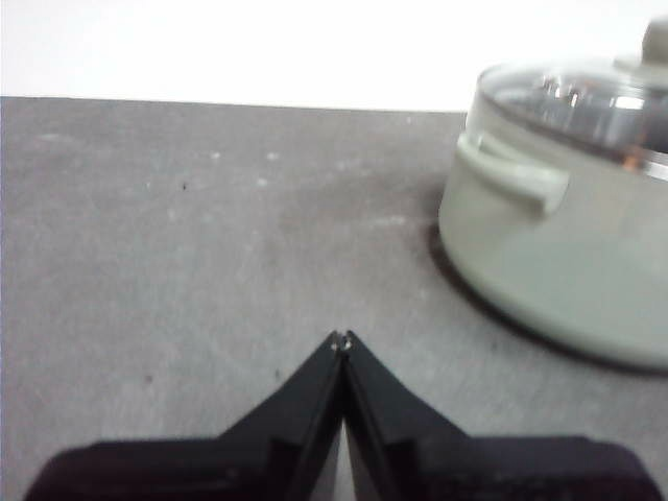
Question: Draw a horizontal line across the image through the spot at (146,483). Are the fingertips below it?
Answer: no

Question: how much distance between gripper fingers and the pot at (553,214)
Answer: 18.8 centimetres

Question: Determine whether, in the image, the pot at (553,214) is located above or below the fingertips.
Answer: above

